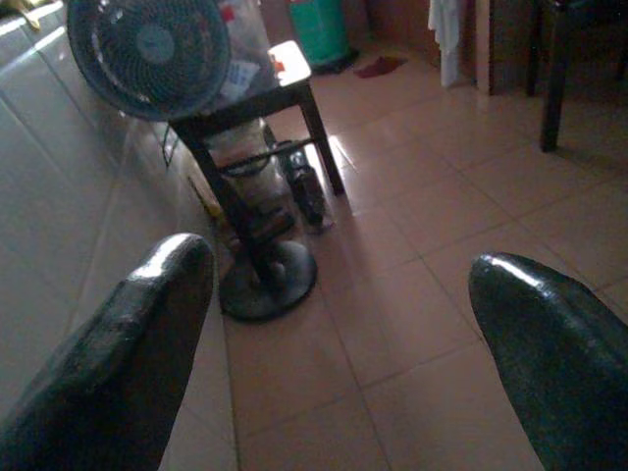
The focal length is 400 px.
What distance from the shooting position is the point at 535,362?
7.6cm

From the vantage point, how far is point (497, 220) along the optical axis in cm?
105.7

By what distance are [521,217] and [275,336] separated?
712 mm

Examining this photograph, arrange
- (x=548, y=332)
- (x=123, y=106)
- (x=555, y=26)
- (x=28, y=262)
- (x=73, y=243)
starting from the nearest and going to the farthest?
1. (x=548, y=332)
2. (x=28, y=262)
3. (x=73, y=243)
4. (x=123, y=106)
5. (x=555, y=26)

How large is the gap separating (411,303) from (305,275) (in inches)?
11.43

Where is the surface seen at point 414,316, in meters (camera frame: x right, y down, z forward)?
(0.221, 0.187, 0.915)

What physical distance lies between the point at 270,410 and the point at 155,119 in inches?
24.86

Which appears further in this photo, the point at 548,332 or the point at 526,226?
the point at 526,226

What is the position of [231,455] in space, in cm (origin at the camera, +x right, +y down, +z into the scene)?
(-17.3, 43.3, 77.3)

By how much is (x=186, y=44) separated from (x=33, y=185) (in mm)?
336

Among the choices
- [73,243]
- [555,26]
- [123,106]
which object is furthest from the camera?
[555,26]

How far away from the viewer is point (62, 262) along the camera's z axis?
0.482 meters

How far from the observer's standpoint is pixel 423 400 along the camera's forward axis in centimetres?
79.0

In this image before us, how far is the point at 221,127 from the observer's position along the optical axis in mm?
1108

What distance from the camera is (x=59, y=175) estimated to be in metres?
0.555

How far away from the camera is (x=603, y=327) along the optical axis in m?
0.065

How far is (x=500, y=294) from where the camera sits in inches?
3.46

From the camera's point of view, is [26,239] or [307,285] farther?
[307,285]

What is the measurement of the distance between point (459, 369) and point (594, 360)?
826 millimetres

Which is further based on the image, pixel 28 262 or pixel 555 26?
pixel 555 26

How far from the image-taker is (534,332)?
76mm

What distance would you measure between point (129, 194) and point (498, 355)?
0.791 metres

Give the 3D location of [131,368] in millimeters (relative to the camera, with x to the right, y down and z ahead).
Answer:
(-29, 21, 61)
